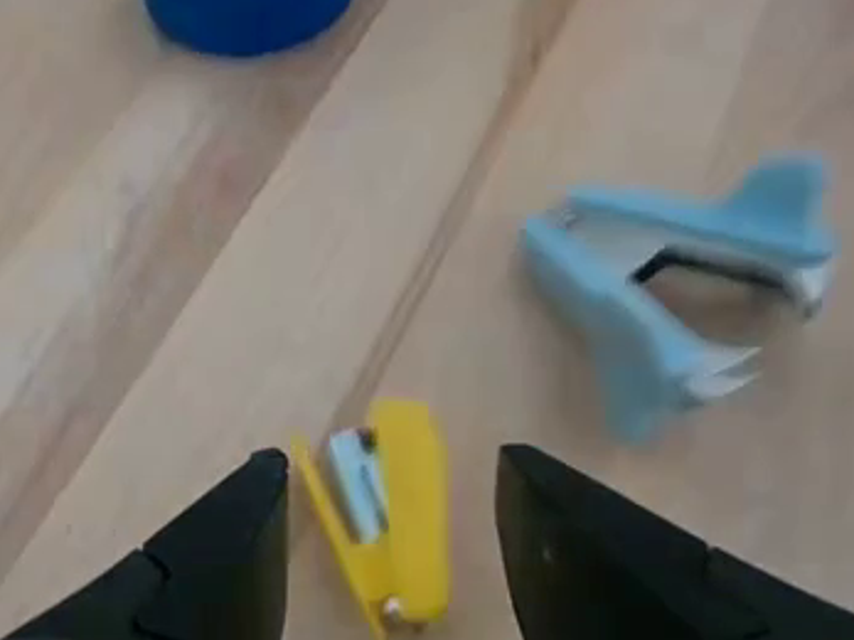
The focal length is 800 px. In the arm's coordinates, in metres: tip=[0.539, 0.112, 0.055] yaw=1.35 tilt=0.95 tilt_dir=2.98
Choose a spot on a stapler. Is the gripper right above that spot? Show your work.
Stapler: pixel (382, 508)
Where the gripper would land: (388, 545)
Error right in the image ≈ 0.000 m
Error up in the image ≈ 0.006 m
Image right, in the arm's axes = (cos(yaw), sin(yaw)) = (cos(1.35), sin(1.35)) = (0.219, 0.976)
Image up, in the arm's axes = (-sin(yaw), cos(yaw)) = (-0.976, 0.219)
Move = error right × image right + error up × image up = 0.000 × (0.219, 0.976) + 0.006 × (-0.976, 0.219) = (-0.006, 0.001) m
Target = tip + move = (0.539, 0.112) + (-0.006, 0.001) = (0.533, 0.113) m
Length of the move = √((-0.006)² + 0.001²) = 0.006 m
Lined up (within 0.02 m)? 0.006 < 0.02, so yes
